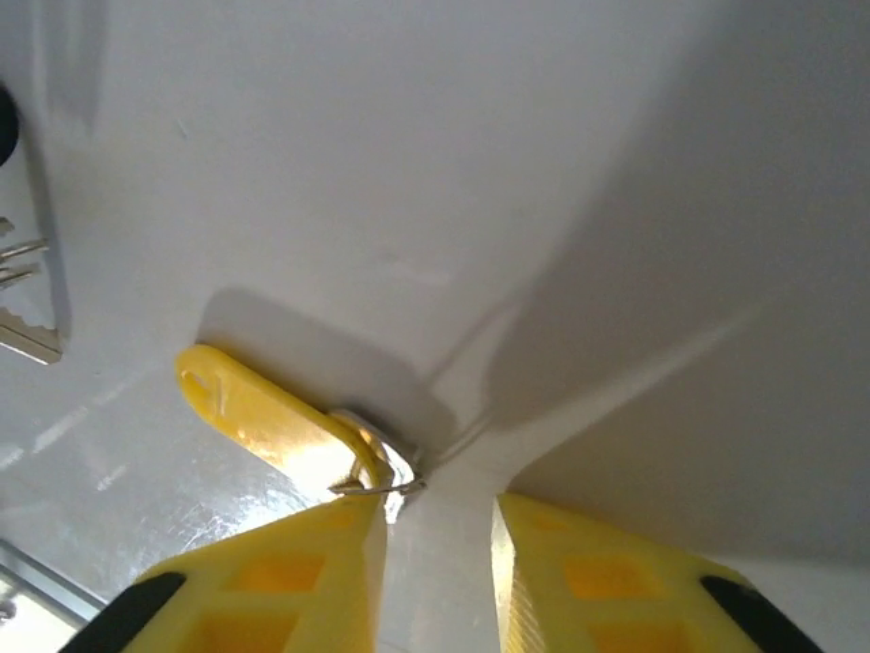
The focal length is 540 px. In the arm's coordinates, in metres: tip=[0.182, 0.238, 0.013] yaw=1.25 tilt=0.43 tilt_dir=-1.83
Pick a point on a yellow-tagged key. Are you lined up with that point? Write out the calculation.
Yellow-tagged key: at (265, 415)
Going straight down, the gripper lands at: (448, 503)
Gap right in the picture ≈ -0.035 m
Gap up in the picture ≈ 0.011 m
Picture right, in the arm's axes = (cos(yaw), sin(yaw)) = (cos(1.25), sin(1.25)) = (0.315, 0.949)
Picture up, in the arm's axes = (-sin(yaw), cos(yaw)) = (-0.949, 0.315)
Move = gap right · picture right + gap up · picture up = -0.035 · (0.315, 0.949) + 0.011 · (-0.949, 0.315) = (-0.021, -0.030) m
New position = tip + move = (0.182, 0.238) + (-0.021, -0.030) = (0.161, 0.208) m
Distance to move = √((-0.021)² + (-0.030)²) = 0.037 m
Lined up (within 0.02 m)? 0.037 ≥ 0.02, so no
